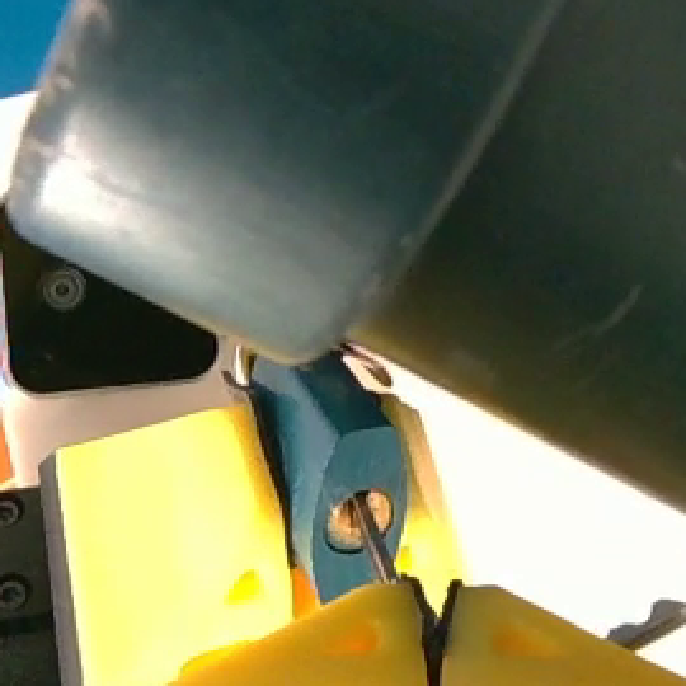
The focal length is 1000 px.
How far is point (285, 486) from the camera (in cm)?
11.7
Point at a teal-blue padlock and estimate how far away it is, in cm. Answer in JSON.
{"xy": [334, 443], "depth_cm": 10.8}
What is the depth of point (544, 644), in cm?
7.9
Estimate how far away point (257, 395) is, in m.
0.12
